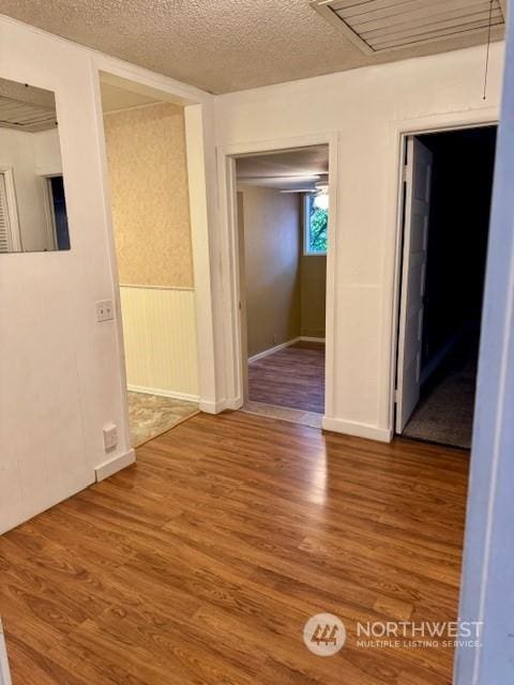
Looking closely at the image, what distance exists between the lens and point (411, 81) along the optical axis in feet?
9.15

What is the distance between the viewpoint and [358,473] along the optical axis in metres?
2.89

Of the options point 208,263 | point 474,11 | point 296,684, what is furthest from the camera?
point 208,263

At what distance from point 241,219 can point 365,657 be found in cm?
320

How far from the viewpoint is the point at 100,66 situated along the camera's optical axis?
261cm

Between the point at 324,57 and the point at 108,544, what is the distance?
2949mm

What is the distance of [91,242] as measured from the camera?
265 cm

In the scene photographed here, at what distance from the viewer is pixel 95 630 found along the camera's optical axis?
1.76m

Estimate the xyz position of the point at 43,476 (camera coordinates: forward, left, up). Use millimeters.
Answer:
(2523, 1169, -735)

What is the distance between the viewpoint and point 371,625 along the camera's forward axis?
69.5 inches

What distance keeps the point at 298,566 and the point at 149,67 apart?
2.96 m

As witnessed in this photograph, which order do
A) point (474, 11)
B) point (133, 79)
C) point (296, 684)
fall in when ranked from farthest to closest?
1. point (133, 79)
2. point (474, 11)
3. point (296, 684)

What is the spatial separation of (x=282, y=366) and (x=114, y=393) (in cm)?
296

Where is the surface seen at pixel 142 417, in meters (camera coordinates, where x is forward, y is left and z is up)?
(3.85, 0.95, -0.63)

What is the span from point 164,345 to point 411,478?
242 cm

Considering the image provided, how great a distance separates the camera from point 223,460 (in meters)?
3.08

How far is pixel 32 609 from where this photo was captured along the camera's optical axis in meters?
1.87

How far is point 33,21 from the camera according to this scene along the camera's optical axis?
2.21 m

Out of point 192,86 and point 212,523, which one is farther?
point 192,86

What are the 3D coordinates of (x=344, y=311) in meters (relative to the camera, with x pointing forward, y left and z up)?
(3.30, -0.62, 0.22)

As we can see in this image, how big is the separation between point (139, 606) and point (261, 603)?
1.63ft

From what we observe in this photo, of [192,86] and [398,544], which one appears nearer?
[398,544]
